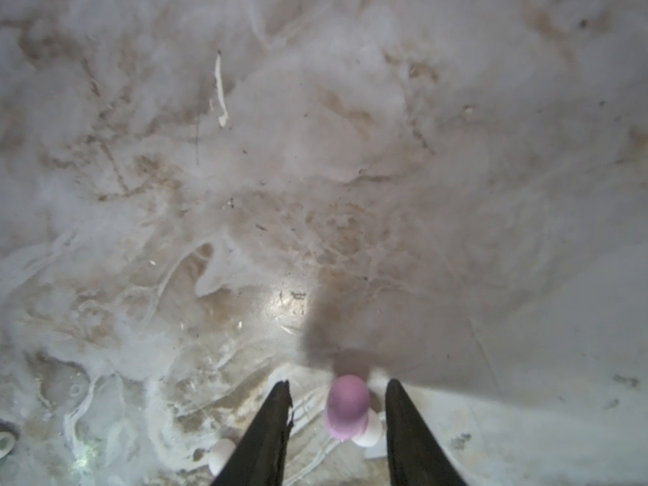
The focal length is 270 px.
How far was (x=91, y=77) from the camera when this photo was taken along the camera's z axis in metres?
0.093

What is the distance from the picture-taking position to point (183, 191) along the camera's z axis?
0.098 metres

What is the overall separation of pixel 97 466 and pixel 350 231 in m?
0.185

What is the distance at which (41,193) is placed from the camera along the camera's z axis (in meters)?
0.110

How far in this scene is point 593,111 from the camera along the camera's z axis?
6.8cm

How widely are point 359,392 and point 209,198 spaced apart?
8.3 cm

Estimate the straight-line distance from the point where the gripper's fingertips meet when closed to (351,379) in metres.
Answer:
0.010

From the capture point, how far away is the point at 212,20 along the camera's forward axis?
8.1 centimetres

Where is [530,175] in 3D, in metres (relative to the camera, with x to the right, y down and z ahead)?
(0.059, -0.018, 0.075)

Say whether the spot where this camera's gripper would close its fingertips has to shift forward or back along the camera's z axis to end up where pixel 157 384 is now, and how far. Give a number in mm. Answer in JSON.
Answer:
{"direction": "forward", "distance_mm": 32}

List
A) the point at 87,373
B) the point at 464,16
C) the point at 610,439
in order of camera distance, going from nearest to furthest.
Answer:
the point at 464,16, the point at 610,439, the point at 87,373

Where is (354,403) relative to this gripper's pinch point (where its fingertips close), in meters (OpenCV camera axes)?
(0.007, 0.003, 0.001)

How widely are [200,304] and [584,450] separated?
152 mm

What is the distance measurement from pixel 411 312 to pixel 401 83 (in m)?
0.068

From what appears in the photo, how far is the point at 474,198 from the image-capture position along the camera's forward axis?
0.261ft

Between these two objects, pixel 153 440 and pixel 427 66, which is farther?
pixel 153 440

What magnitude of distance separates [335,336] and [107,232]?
9.5 cm

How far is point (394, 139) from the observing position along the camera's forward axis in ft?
0.261

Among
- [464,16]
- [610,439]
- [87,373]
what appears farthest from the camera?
[87,373]

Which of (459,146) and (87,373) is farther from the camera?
(87,373)

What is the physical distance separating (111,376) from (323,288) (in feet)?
0.365

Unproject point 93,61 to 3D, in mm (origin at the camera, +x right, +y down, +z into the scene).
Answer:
(-74, -55, 91)

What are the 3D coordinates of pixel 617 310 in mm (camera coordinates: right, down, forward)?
(91, 20, 80)

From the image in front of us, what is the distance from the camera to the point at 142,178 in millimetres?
100

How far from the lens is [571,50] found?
0.066 meters

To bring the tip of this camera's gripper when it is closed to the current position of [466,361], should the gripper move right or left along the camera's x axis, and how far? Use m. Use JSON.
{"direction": "right", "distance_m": 0.047}
